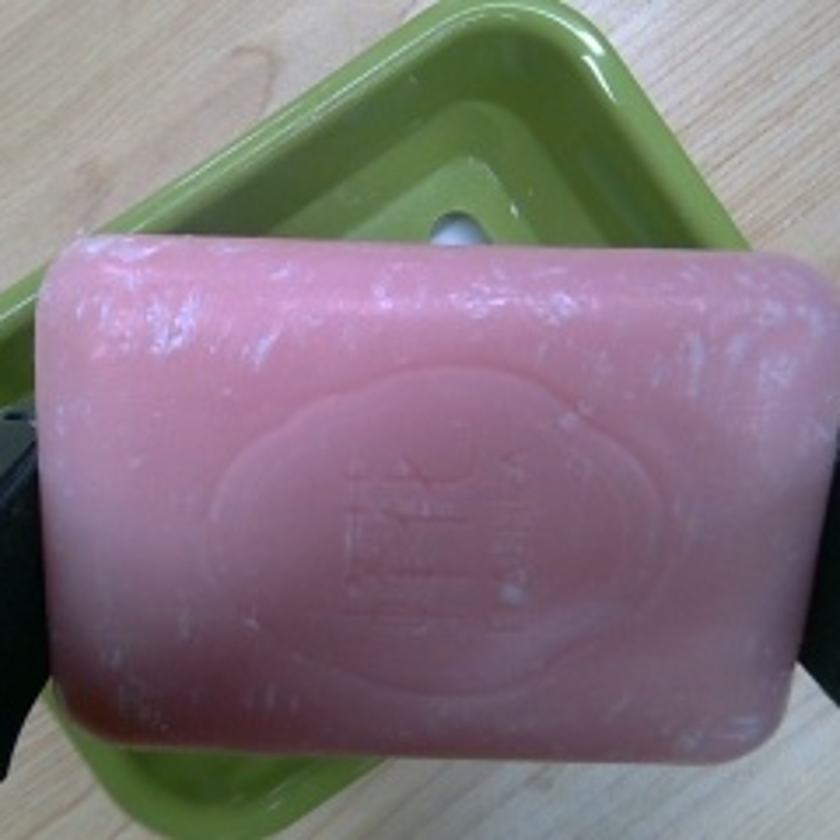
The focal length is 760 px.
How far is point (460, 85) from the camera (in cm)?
12.4
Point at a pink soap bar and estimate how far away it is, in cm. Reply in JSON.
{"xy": [435, 470], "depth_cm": 6.8}
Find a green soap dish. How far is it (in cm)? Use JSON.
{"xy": [484, 124], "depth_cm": 13.1}
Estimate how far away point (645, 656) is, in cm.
7.3
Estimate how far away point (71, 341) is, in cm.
6.9
